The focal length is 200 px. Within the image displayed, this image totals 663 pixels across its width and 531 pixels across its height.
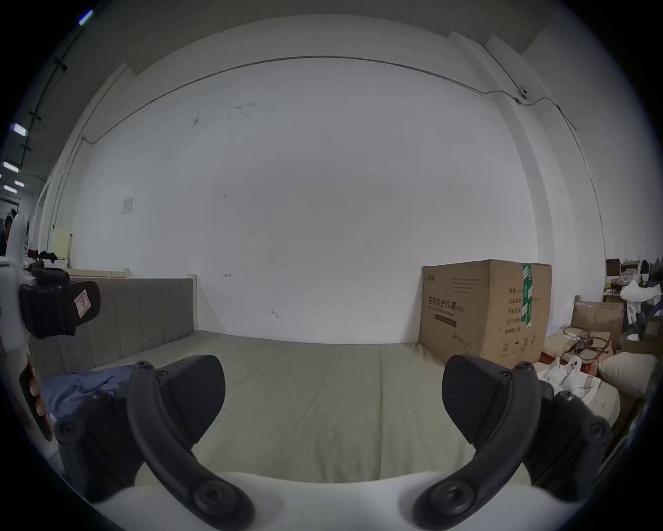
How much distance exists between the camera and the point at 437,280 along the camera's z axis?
1008 mm

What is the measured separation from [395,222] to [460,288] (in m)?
0.602

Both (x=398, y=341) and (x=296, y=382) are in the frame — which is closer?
(x=296, y=382)

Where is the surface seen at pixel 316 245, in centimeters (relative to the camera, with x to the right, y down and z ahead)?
(-9.1, -12.2, 119.1)

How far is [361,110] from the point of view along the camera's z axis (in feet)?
4.080

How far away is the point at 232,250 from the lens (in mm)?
1183

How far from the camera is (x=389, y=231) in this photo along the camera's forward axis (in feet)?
3.942

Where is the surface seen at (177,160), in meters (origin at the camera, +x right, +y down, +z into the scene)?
(-1.362, -0.935, 1.216)

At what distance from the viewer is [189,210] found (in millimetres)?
1194

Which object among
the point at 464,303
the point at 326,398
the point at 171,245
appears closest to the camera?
the point at 326,398

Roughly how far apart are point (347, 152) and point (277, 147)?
20.27 inches

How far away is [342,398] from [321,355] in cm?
40.2

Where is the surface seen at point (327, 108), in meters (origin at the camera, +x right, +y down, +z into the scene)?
(-0.034, -1.262, 1.246)

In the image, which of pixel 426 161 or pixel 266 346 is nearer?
pixel 266 346

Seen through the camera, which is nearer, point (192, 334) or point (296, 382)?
point (296, 382)

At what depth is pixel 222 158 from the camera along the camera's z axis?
1.219 m

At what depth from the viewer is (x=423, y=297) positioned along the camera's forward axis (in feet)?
3.824

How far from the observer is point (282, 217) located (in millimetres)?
1198

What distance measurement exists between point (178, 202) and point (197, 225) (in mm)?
332

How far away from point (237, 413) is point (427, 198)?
1518 millimetres

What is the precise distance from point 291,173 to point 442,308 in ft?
4.071

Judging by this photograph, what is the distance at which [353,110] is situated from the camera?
124.4 centimetres

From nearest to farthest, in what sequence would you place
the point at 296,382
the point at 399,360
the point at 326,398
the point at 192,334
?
the point at 326,398 < the point at 296,382 < the point at 399,360 < the point at 192,334
